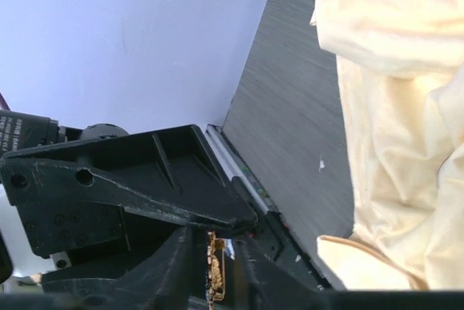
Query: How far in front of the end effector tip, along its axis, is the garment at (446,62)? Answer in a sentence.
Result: Looking down the gripper's axis, the fingertips are behind the garment at (446,62) by 6.3 in.
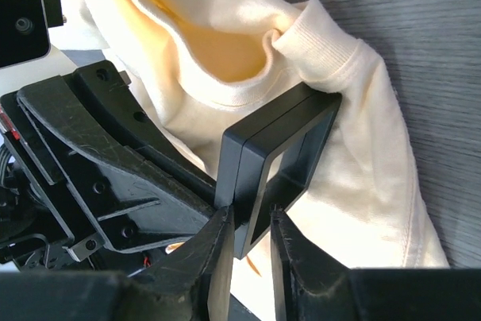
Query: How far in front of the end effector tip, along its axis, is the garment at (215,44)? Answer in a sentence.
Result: Looking down the gripper's axis, the fingertips are behind the garment at (215,44) by 2.5 in.
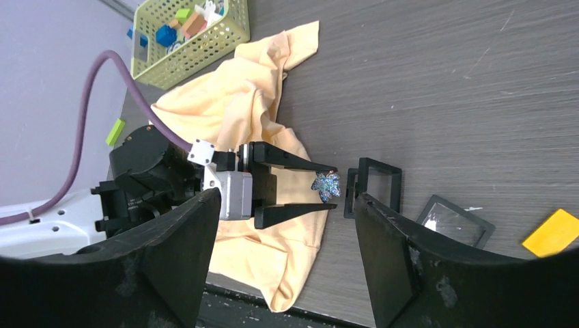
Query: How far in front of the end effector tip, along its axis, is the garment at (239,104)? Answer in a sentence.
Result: Looking down the gripper's axis, the fingertips are behind the garment at (239,104) by 10.5 in.
